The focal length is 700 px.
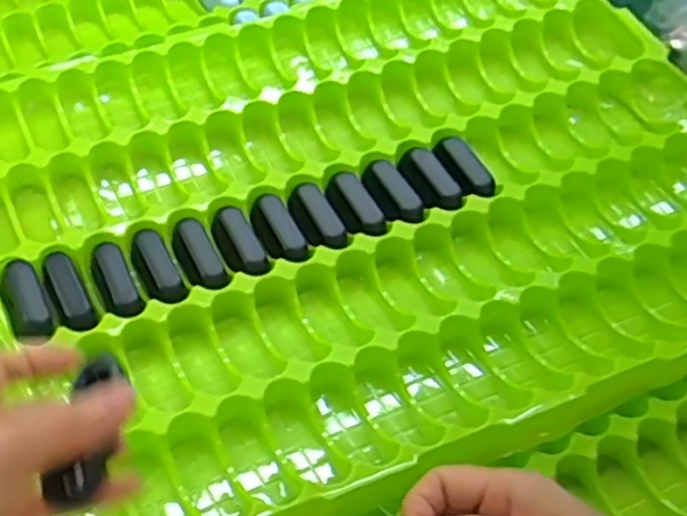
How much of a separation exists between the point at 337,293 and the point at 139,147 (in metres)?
0.186

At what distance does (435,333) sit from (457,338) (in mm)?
29

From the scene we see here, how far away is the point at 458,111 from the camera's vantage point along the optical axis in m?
0.612

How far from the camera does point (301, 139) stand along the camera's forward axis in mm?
581

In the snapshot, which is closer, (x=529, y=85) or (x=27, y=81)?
(x=27, y=81)

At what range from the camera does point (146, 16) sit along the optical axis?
663 mm

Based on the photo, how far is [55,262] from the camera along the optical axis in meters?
0.439

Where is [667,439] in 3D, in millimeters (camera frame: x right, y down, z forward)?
(194, 116, 490)

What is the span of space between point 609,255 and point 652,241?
0.115ft

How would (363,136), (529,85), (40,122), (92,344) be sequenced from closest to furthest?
(92,344) → (40,122) → (363,136) → (529,85)

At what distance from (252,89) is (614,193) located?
0.285 metres

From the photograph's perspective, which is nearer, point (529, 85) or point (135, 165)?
point (135, 165)

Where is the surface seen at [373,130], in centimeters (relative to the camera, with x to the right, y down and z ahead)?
(1.7, -9.8, 60.0)

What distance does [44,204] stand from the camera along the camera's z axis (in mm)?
487

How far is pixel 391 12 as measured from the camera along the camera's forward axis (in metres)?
0.662

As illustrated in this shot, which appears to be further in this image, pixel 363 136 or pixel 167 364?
pixel 363 136

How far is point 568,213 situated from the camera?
579 mm

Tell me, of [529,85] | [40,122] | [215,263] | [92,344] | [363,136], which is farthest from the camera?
[529,85]

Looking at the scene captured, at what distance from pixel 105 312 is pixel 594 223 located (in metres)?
0.368

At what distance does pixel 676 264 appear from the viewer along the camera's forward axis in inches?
21.97

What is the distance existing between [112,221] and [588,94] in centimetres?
39.1

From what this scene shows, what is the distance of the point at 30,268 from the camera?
42.6 centimetres

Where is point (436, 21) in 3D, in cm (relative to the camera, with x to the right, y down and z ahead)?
(6.9, -19.9, 67.5)
